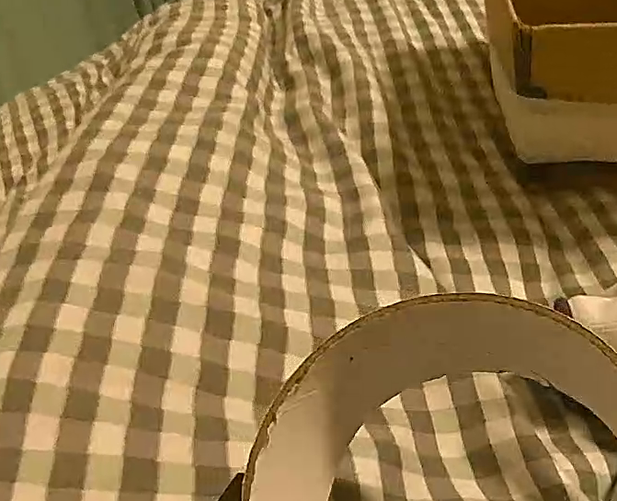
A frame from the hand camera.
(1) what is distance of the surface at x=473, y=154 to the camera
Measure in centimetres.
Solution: 33.1 cm from the camera.
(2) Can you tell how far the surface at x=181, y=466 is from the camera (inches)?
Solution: Somewhere near 5.4 in.
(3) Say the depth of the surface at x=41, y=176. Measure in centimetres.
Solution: The surface at x=41, y=176 sits about 23.0 cm away.
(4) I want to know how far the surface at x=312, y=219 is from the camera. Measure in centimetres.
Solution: Maybe 25.2 cm.
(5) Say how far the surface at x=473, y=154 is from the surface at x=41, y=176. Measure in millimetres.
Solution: I get 241 mm.
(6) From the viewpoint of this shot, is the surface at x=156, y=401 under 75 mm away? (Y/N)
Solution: N
